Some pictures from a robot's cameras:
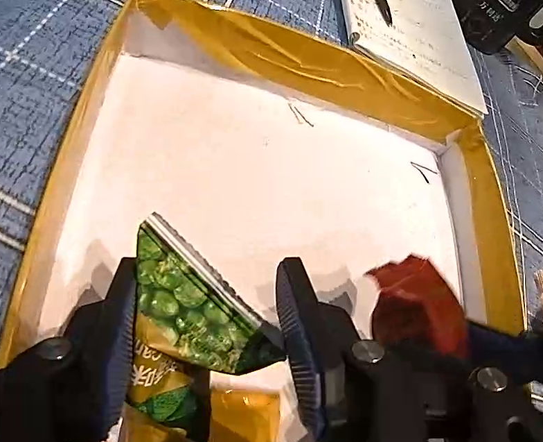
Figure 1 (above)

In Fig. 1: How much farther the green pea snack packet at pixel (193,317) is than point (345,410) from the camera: 3.8 centimeters.
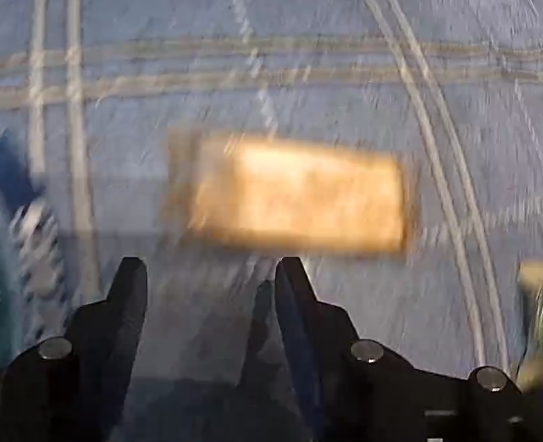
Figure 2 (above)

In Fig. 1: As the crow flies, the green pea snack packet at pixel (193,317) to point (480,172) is 20.7 centimeters.
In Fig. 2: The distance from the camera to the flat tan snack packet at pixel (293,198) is 13.6 centimeters.
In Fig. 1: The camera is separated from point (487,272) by 22.5 centimeters.
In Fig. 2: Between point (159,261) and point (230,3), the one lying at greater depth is point (230,3).
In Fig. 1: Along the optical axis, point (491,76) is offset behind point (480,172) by 21.5 centimeters.
